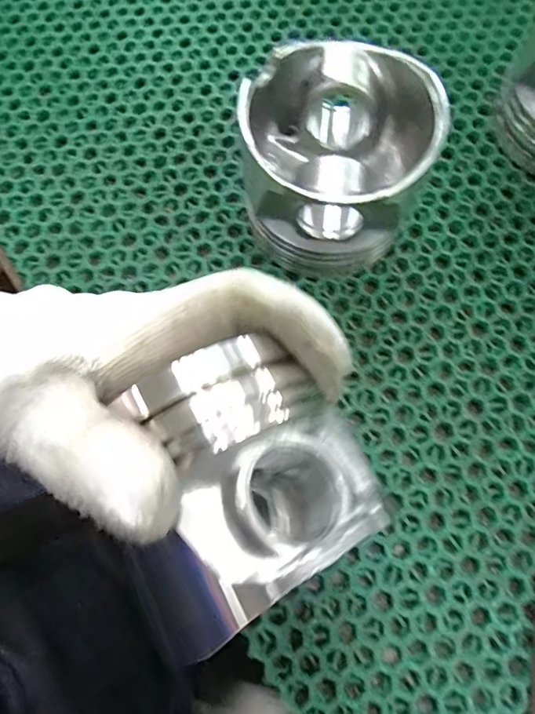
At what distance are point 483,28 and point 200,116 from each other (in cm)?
20.1

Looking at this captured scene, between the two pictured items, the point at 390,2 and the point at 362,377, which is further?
the point at 390,2

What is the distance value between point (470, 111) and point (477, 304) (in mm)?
133

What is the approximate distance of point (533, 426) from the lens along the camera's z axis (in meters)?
0.233

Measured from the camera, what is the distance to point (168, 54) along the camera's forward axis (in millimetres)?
305

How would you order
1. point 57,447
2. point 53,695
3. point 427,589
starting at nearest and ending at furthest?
point 57,447 → point 427,589 → point 53,695

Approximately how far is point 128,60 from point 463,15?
0.749 ft

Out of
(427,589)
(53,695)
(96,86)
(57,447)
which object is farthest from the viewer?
(96,86)

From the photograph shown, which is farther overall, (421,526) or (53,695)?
(53,695)

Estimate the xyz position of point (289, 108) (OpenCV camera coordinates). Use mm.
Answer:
(11, -123, 232)

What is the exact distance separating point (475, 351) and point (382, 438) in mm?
70

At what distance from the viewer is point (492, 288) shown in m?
0.256

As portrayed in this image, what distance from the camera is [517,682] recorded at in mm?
200

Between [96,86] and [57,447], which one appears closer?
[57,447]

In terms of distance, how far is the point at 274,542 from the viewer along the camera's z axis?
12.8 centimetres

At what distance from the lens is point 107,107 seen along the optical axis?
29.2cm

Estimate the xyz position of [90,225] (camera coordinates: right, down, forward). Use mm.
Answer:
(-101, -75, 267)

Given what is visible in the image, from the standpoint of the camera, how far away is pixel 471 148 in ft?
0.931

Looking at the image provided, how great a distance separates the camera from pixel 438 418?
235 millimetres

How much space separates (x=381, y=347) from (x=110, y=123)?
0.214m

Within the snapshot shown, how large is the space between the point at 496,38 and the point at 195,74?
20.2cm

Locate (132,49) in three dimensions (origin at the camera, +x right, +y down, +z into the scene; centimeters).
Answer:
(-8.8, -20.2, 30.6)

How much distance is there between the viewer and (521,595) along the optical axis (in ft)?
0.692
